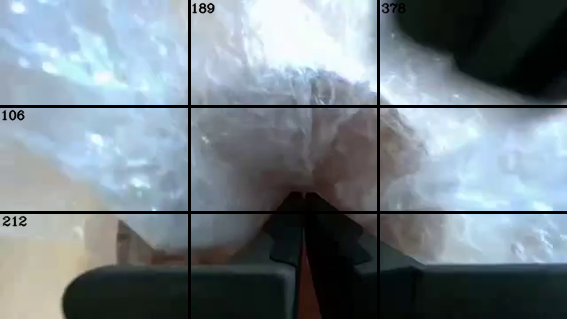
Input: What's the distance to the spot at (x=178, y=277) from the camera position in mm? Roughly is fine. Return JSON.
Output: {"estimate_mm": 35}
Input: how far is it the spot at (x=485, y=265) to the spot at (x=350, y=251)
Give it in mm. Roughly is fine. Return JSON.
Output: {"estimate_mm": 30}
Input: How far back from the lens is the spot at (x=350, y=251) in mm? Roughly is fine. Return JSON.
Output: {"estimate_mm": 64}
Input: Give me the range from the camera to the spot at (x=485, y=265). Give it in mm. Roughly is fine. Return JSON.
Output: {"estimate_mm": 37}
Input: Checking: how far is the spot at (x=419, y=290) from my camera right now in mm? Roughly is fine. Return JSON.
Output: {"estimate_mm": 36}
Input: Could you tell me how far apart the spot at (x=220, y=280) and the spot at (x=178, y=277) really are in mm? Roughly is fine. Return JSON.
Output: {"estimate_mm": 5}
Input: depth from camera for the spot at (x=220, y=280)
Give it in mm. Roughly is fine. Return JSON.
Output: {"estimate_mm": 35}
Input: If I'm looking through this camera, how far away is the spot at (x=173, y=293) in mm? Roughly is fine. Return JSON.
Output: {"estimate_mm": 36}
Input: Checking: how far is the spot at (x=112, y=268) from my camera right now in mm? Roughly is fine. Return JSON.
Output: {"estimate_mm": 35}
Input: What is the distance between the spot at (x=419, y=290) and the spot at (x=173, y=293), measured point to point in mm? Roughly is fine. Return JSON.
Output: {"estimate_mm": 31}
